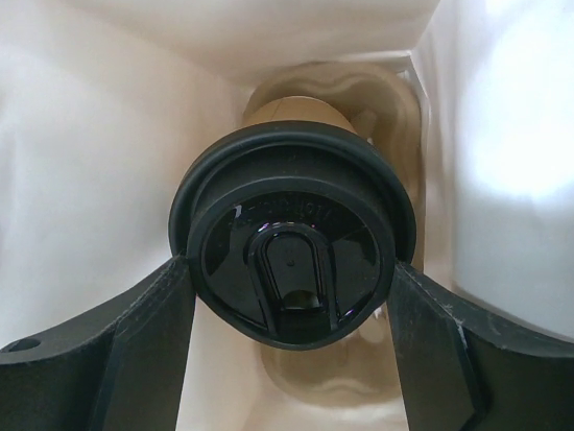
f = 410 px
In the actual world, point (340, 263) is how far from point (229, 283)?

39 mm

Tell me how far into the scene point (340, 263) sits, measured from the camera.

138 mm

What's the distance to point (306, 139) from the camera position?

127 mm

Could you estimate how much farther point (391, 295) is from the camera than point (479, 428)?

66 mm

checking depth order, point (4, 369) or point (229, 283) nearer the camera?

Point (4, 369)

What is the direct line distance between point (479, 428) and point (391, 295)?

67 mm

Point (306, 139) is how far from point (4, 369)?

96 mm

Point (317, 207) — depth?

128 mm

